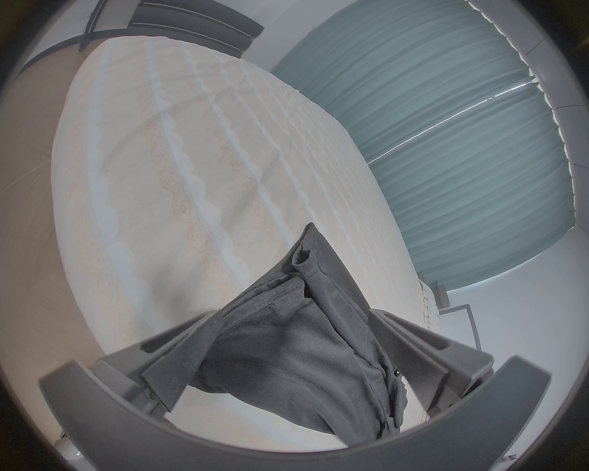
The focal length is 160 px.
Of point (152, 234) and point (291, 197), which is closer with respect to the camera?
point (152, 234)

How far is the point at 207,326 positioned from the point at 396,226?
4.051 feet

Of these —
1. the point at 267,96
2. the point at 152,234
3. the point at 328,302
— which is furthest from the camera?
the point at 267,96

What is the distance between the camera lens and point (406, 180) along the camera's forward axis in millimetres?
1271

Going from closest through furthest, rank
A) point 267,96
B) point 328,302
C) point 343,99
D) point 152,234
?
1. point 152,234
2. point 328,302
3. point 267,96
4. point 343,99

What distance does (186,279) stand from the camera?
0.10 meters

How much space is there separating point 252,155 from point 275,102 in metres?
0.27

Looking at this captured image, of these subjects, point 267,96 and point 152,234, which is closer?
point 152,234

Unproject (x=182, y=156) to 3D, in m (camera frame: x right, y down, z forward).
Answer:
(-0.107, -0.076, 0.124)

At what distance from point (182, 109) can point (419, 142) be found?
173.0cm

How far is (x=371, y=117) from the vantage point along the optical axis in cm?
120.5

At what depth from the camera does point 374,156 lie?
4.417ft

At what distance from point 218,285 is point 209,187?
0.296 ft

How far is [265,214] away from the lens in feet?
0.59

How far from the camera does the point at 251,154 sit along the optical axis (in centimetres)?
19.4

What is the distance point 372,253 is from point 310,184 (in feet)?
0.86

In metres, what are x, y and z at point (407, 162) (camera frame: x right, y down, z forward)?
(1.055, -0.678, 1.208)

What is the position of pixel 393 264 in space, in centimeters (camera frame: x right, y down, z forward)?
(40.1, 11.5, 57.3)

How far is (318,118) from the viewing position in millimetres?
556

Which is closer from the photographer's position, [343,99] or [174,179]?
[174,179]

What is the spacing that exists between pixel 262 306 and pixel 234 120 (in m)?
0.24

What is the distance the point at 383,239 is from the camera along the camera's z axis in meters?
0.56

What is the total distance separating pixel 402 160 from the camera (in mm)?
1226
